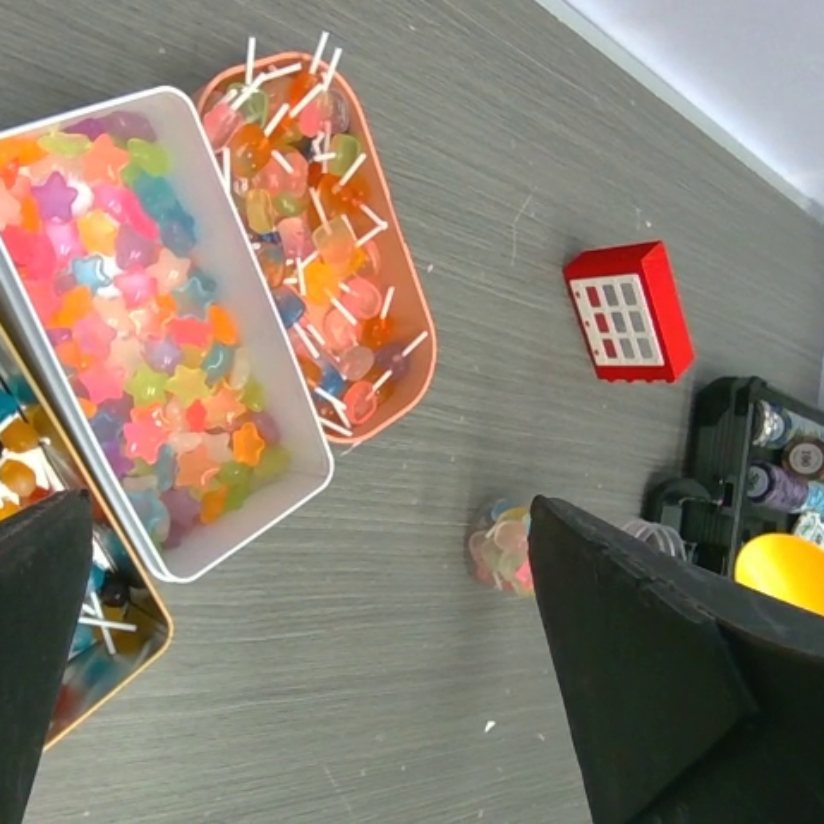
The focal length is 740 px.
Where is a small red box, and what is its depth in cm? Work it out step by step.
Pixel: (617, 278)
Edge pixels: (611, 248), (646, 379)
Size in the image = sqrt((646 - 611)^2 + (379 - 248)^2) = 136 px
Real size ≈ 10.1 cm
Distance = focal length * real size / size in the image = 740 * 10.1 / 136 = 55.0 cm
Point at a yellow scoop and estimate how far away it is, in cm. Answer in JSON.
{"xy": [788, 567], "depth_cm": 43.7}
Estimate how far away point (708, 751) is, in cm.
8.1
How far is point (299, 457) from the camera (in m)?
0.369
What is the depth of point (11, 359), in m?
0.296
